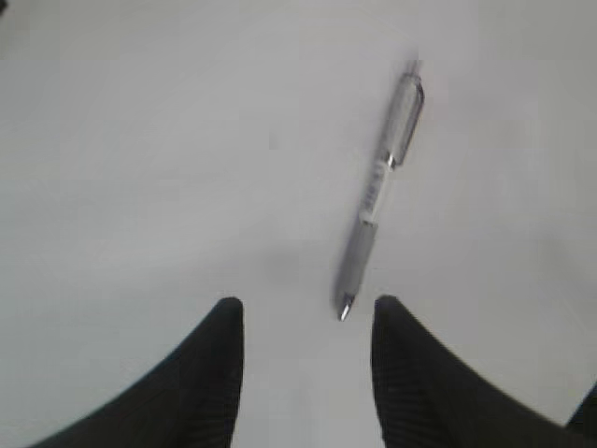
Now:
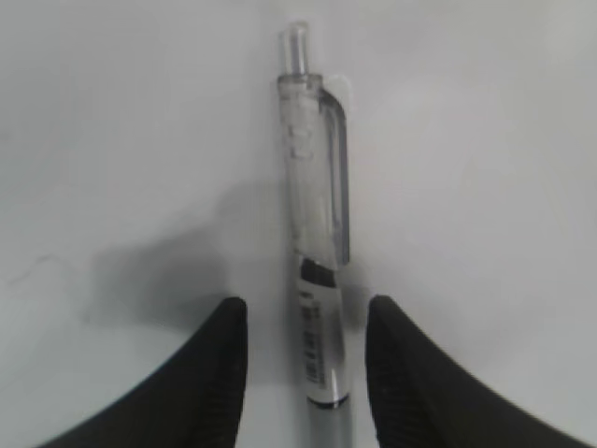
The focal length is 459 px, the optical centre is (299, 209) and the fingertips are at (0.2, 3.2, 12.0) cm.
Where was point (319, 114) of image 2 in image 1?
[414, 92]
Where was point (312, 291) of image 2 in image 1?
[383, 165]
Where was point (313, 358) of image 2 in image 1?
[371, 199]
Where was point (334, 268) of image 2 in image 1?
[396, 161]
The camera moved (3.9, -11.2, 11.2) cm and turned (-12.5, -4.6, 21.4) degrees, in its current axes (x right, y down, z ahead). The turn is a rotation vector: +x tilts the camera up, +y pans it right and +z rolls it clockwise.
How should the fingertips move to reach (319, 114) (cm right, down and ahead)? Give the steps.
Match in image 1: (414, 92)
Lens distortion: small
With the camera's turn undone = (414, 92) rotated by (12.5, 4.6, -21.4) degrees = (389, -71)
Shift in y = -71 - 114 = -185 px
Pixels from centre = -71 - 209 = -280 px
Depth = (focal length · move down - pixels from centre · move ahead) / shift = (459 · (-11.2) - (-280) · 11.2) / (-185) = (-5140.8 - (-3136)) / (-185) = -2004.8 / (-185) = 10.8 cm
Right of the camera = (x - centre x) · depth / focal length = (319 - 299) · 10.8 / 459 = 0.5 cm
Down from the camera = (y - centre y) · depth / focal length = (114 - 209) · 10.8 / 459 = -2.2 cm
From the fingertips = (right, down, depth) - fingertips = (0.5, -2.2, 10.8) - (0.2, 3.2, 12.0) = (0.3, -5.4, -1.2) cm
Would closing now pinch that exact spot? no
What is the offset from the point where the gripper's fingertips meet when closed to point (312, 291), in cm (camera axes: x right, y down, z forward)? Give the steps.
Match in image 1: (383, 165)
Lens distortion: small
With the camera's turn undone = (383, 165) rotated by (12.5, 4.6, -21.4) degrees = (384, 23)
Shift in y = 23 - 291 = -268 px
Pixels from centre = 23 - 209 = -186 px
Depth = (focal length · move down - pixels from centre · move ahead) / shift = (459 · (-11.2) - (-186) · 11.2) / (-268) = (-5140.8 - (-2083.2)) / (-268) = -3057.6 / (-268) = 11.4 cm
Right of the camera = (x - centre x) · depth / focal length = (312 - 299) · 11.4 / 459 = 0.3 cm
Down from the camera = (y - centre y) · depth / focal length = (291 - 209) · 11.4 / 459 = 2.0 cm
From the fingertips = (right, down, depth) - fingertips = (0.3, 2.0, 11.4) - (0.2, 3.2, 12.0) = (0.1, -1.2, -0.6) cm
Would closing now pinch that exact spot? maybe
